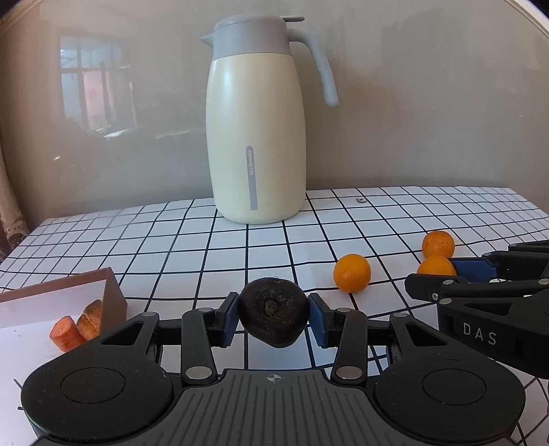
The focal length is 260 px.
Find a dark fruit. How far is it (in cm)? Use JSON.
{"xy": [273, 316], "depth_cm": 13.2}
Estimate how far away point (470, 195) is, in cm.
40.7
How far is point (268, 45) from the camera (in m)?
0.233
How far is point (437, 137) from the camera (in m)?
0.411
